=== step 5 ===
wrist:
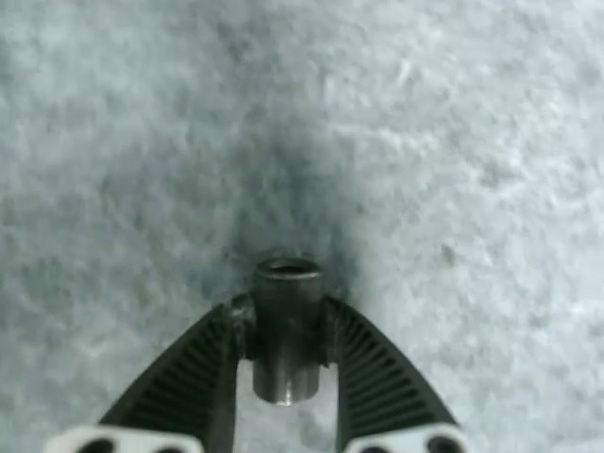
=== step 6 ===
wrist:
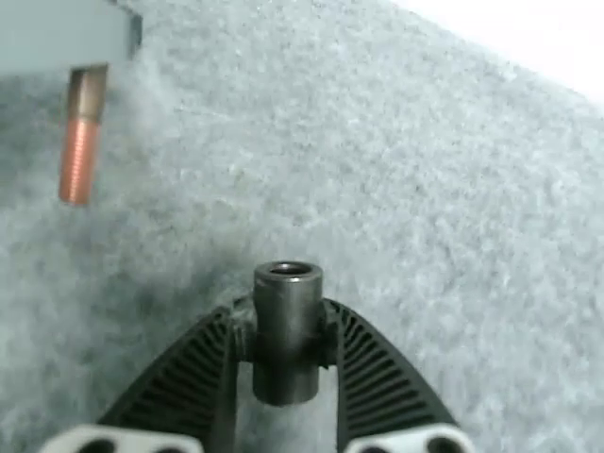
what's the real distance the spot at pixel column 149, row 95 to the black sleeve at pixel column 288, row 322 Approximately 170 millimeters.
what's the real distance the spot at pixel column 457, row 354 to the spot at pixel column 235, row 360 Approximately 109 millimeters.
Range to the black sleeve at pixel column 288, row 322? Approximately 111 millimeters.
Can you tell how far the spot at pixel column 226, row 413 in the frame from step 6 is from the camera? Approximately 91 millimeters.
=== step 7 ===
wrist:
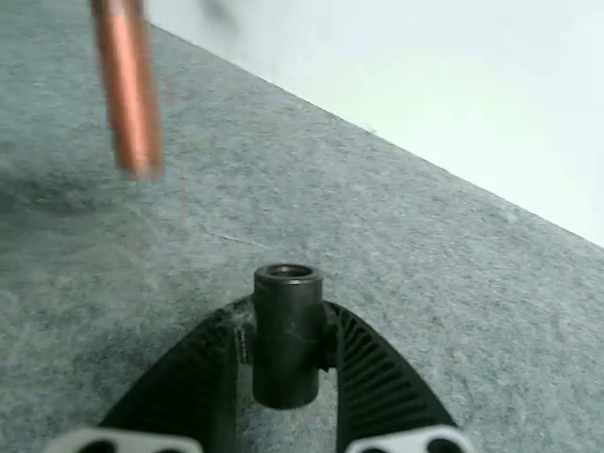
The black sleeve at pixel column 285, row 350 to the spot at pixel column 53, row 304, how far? Approximately 137 millimeters.
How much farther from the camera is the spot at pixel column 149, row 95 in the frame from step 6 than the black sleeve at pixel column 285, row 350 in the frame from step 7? 114 millimeters.
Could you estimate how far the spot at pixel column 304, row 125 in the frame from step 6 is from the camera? Approximately 244 millimeters.
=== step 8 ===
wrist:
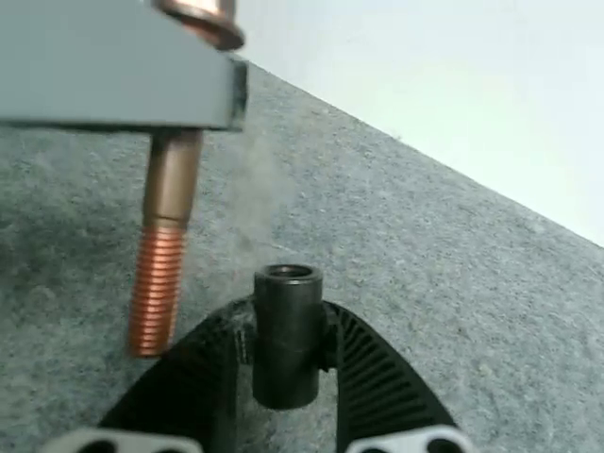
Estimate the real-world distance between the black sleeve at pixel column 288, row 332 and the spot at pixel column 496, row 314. Approximately 205 millimeters.
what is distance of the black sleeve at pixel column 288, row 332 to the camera Approximately 110 millimeters.
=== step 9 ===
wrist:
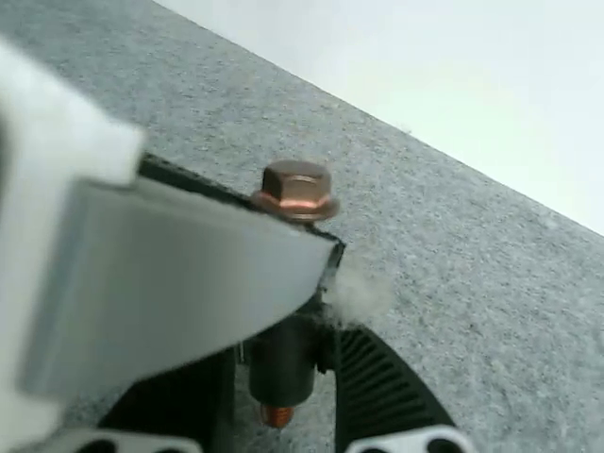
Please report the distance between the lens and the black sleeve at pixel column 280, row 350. Approximately 111 millimeters.
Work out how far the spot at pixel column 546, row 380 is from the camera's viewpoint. Approximately 235 millimeters.
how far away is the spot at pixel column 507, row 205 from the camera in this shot Approximately 380 millimeters.
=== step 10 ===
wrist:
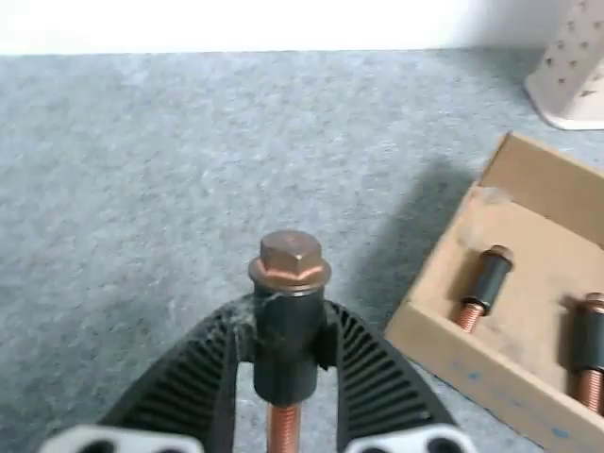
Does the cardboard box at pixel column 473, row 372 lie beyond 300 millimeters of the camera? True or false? False.
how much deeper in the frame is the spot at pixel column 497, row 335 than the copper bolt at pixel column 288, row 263 Approximately 140 millimeters.
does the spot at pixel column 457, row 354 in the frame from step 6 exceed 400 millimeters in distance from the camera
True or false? False.
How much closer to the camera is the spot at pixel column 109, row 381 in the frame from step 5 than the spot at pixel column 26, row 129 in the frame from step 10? 196 millimeters.
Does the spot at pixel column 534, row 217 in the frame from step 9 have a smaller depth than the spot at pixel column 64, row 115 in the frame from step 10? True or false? False.
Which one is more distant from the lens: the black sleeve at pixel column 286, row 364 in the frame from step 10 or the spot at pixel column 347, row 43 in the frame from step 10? The spot at pixel column 347, row 43 in the frame from step 10.
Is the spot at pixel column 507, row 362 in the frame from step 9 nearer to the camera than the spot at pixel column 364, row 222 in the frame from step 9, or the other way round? The spot at pixel column 507, row 362 in the frame from step 9.
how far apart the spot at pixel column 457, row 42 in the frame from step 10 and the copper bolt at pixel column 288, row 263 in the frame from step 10 Approximately 372 millimeters.
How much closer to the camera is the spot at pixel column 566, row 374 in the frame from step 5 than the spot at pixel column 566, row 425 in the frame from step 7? 96 millimeters.
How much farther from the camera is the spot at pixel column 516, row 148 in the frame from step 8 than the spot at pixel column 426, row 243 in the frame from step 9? 88 millimeters.
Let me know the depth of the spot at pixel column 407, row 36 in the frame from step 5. Approximately 126 millimeters.
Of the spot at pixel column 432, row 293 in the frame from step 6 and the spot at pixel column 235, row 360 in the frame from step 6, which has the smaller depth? The spot at pixel column 235, row 360 in the frame from step 6.
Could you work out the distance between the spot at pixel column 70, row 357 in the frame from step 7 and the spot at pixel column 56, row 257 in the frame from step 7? Approximately 60 millimeters.
